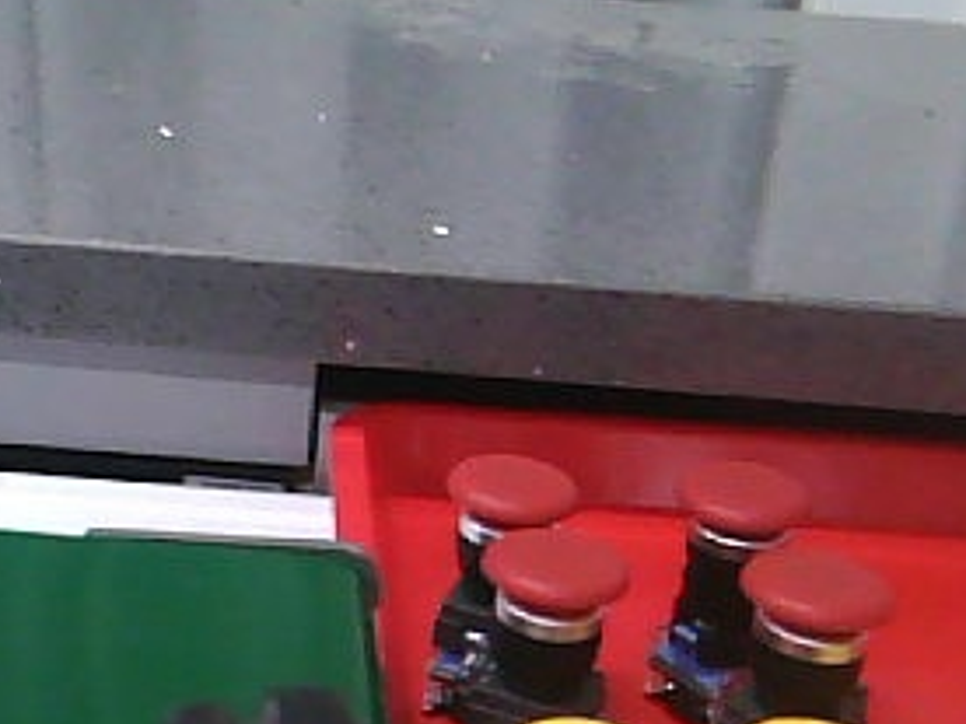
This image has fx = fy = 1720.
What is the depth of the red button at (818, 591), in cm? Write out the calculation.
True span ≈ 3.7 cm
Endpoints: (747, 591), (890, 591)
Apparent span = 890 − 747 = 143 px
Distance = focal length × true span ÷ apparent span = 1720 × 3.7 ÷ 143 = 44.5 cm
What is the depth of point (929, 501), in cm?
64.4
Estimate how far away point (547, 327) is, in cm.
61.5
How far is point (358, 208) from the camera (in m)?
0.68
